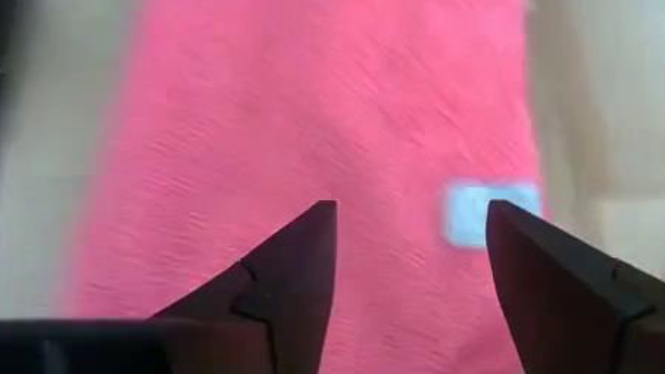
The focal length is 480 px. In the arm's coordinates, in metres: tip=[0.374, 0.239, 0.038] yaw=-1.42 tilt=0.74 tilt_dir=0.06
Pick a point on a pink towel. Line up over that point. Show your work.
Pink towel: pixel (324, 84)
Going straight down, the gripper lands at: (397, 248)
Offset right in the picture ≈ -0.026 m
Offset up in the picture ≈ 0.058 m
Picture right, in the arm's axes = (cos(yaw), sin(yaw)) = (cos(-1.42), sin(-1.42)) = (0.150, -0.989)
Picture up, in the arm's axes = (-sin(yaw), cos(yaw)) = (0.989, 0.150)
Move = offset right × picture right + offset up × picture up = -0.026 × (0.150, -0.989) + 0.058 × (0.989, 0.150) = (0.053, 0.034) m
New position = tip + move = (0.374, 0.239) + (0.053, 0.034) = (0.427, 0.273) m
Distance to move = √(0.053² + 0.034²) = 0.063 m
Lined up already (within 0.02 m)? 0.063 ≥ 0.02, so no
